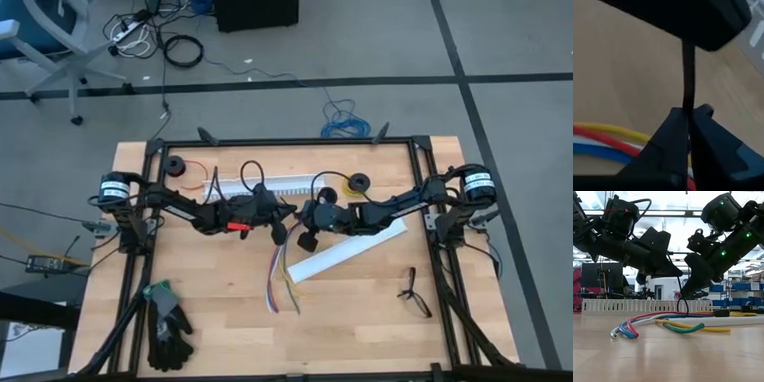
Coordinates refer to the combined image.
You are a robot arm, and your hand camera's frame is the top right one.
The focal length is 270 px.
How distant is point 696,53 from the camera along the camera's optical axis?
0.677ft

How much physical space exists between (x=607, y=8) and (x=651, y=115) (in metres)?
0.10

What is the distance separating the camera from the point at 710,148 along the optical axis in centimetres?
7.4

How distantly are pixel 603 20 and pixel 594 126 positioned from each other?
3.59 inches

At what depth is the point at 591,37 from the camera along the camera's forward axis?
0.666 ft

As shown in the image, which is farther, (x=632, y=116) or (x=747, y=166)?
(x=632, y=116)

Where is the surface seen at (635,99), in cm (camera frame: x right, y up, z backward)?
(-2.2, -0.3, -18.2)

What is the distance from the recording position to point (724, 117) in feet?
0.60

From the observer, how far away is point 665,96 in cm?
18.6

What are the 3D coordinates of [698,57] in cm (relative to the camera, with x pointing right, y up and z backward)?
(2.3, 2.9, -20.5)

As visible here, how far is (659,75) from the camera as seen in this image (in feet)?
0.64

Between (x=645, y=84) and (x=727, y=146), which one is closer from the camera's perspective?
(x=727, y=146)

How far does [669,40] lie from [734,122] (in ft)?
0.26

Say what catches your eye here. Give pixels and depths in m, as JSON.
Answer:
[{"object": "ziptie", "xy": [687, 110], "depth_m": 0.105}]

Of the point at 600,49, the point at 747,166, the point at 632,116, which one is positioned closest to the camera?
the point at 747,166

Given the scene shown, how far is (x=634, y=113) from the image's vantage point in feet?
0.58

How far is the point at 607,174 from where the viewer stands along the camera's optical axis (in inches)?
6.19

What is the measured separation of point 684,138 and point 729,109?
113 mm
